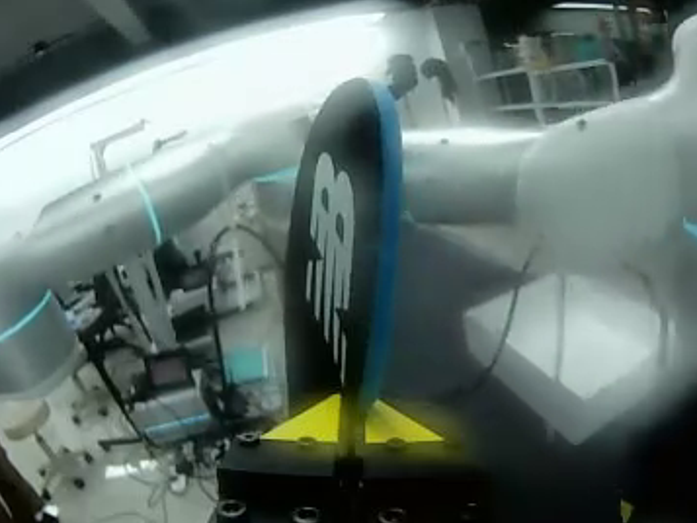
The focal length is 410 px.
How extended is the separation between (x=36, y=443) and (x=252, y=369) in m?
1.702

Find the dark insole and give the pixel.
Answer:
[342,272]

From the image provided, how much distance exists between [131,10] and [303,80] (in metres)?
2.083

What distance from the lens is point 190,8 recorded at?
3.828 metres

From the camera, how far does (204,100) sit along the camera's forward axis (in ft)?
13.395

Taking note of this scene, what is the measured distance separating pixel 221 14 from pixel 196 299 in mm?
3202

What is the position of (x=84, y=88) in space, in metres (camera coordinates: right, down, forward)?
(-3.075, -1.964, 3.766)

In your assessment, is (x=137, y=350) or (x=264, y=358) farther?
(x=137, y=350)

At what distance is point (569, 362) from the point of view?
1.983 ft

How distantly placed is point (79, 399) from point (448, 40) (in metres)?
5.482

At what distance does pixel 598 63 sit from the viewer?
8.976ft

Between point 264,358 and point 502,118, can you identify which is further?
point 502,118

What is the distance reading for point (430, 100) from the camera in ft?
15.495

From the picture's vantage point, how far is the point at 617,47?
101.16 inches

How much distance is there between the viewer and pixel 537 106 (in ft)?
12.519

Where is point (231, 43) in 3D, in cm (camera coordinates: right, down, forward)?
(-132.6, -241.7, 402.5)

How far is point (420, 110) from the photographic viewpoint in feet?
15.497

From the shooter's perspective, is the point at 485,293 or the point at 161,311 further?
the point at 161,311
